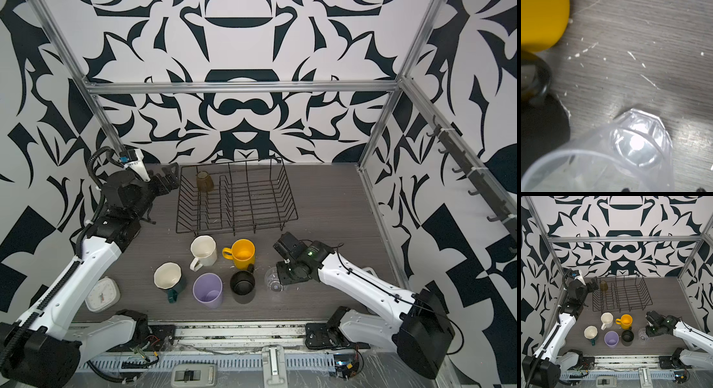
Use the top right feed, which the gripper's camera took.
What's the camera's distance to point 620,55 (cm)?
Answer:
16.2 centimetres
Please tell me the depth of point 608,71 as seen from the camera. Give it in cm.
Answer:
17.0 centimetres
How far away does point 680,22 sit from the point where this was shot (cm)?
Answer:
13.6 centimetres
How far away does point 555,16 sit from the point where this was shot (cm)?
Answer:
15.0 centimetres
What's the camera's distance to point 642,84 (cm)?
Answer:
16.0 centimetres
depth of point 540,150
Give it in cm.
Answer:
17.0 centimetres
